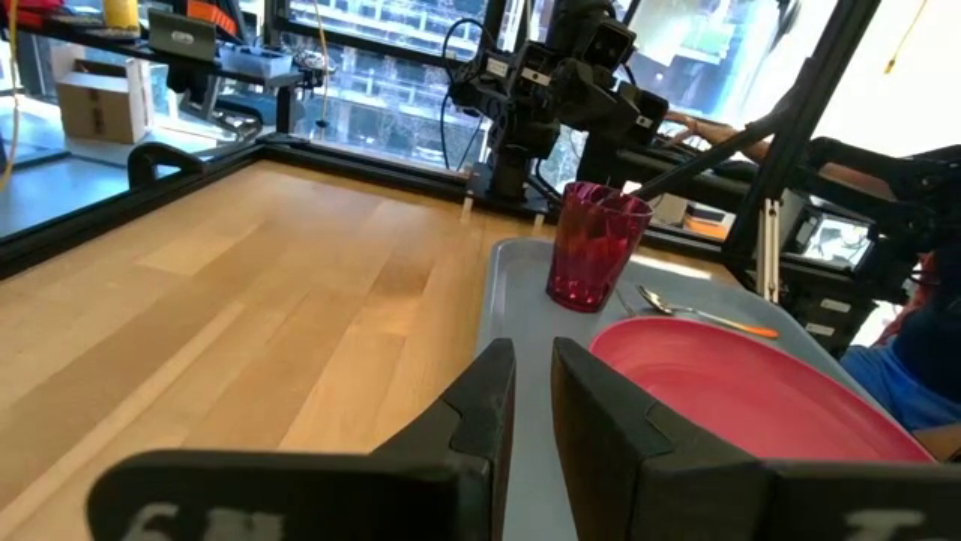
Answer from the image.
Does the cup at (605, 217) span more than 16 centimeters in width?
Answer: no
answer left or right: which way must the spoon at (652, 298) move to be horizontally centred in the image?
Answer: left
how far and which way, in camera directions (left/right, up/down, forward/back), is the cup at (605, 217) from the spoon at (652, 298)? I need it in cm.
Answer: left 7.7 centimeters / up 7.9 centimeters / back 10.0 centimeters
